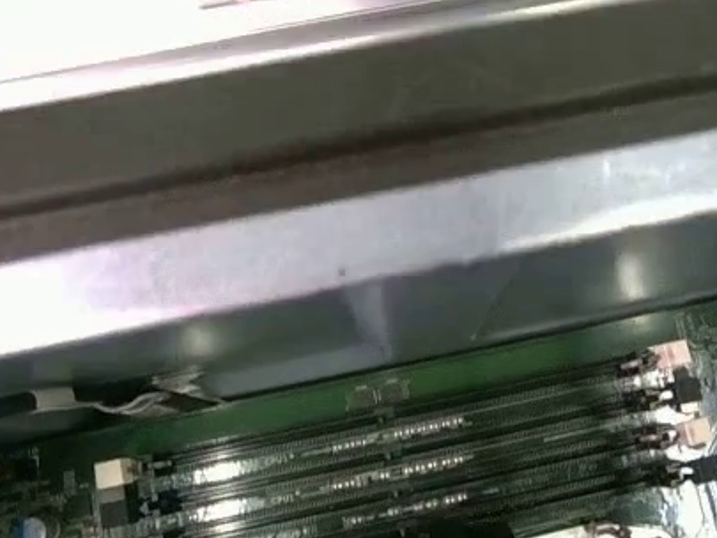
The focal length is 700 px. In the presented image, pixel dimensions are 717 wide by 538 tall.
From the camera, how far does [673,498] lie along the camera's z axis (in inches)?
7.35

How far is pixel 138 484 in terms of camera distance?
186mm

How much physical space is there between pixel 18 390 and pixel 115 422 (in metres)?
0.05

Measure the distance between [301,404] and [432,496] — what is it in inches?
1.76

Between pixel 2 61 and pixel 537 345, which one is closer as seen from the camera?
pixel 537 345

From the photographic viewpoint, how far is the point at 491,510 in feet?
0.62

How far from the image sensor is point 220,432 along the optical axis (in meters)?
0.20

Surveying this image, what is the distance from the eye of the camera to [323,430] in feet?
0.65

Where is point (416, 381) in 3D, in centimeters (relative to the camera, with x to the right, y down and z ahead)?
(1.7, 3.2, 19.9)

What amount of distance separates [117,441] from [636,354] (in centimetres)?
14.8

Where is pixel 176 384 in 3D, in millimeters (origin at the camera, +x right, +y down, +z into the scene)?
(-47, 30, 186)

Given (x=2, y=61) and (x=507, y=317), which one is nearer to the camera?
(x=507, y=317)

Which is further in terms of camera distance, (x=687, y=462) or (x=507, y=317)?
(x=687, y=462)

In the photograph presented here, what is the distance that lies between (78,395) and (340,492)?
0.07 metres

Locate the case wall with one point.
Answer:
(397, 243)

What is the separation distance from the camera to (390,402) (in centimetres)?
19.8

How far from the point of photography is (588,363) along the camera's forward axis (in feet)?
0.64

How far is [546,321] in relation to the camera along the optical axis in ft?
0.58
